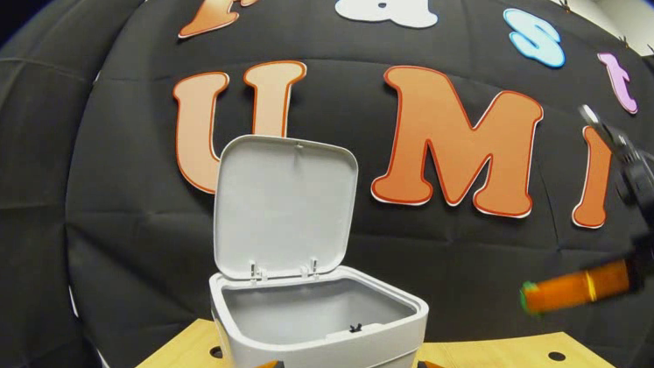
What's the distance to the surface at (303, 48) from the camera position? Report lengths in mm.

That's 561 millimetres.

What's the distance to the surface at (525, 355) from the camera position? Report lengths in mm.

That's 432 millimetres.

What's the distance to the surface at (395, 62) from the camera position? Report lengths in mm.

That's 539 millimetres.

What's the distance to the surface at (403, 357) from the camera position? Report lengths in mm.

That's 222 millimetres.

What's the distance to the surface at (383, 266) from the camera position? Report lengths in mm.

That's 550 millimetres.

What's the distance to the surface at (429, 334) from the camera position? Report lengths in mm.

That's 546 millimetres.

